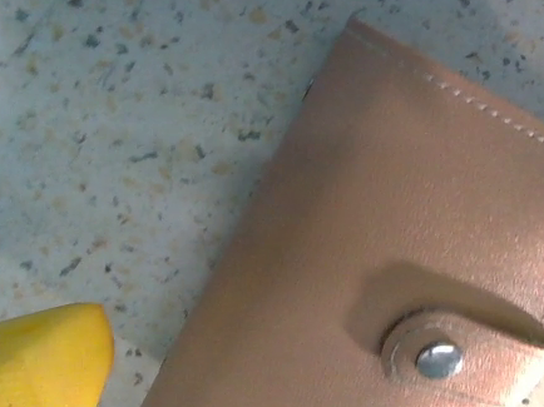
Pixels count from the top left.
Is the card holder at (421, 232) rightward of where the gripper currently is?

yes

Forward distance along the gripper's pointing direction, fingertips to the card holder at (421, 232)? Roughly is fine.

0.01 m

